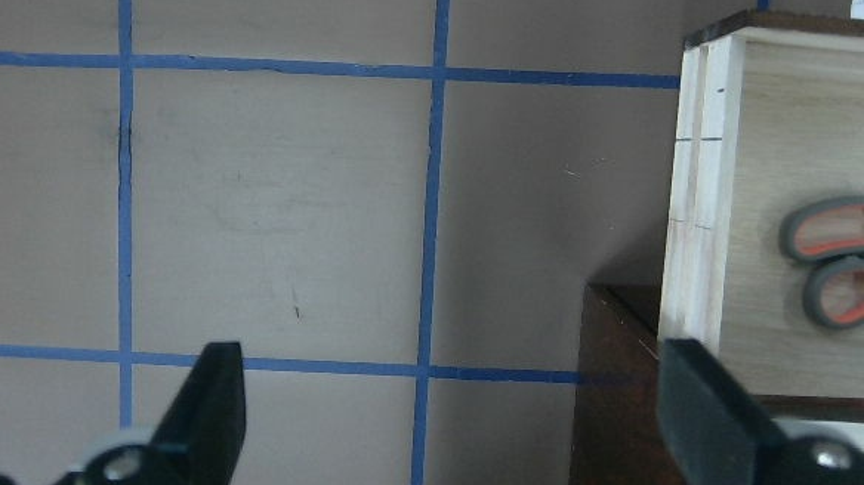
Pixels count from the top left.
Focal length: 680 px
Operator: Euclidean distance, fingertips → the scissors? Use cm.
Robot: Measured from the fingertips, the scissors is 35.3 centimetres away.
